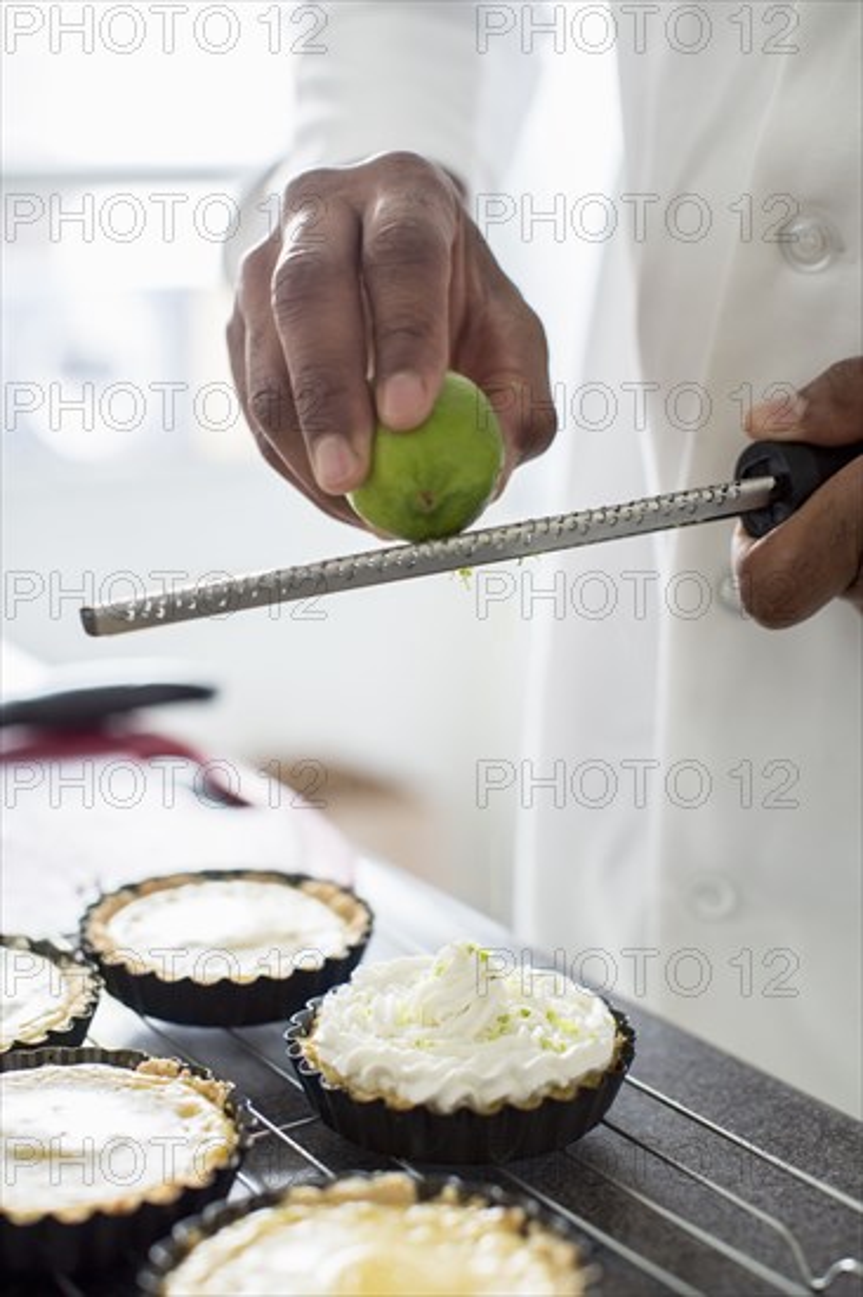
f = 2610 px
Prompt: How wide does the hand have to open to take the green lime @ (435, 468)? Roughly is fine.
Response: I'd say 51 millimeters.

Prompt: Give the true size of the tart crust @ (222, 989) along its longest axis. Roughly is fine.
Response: around 90 millimeters

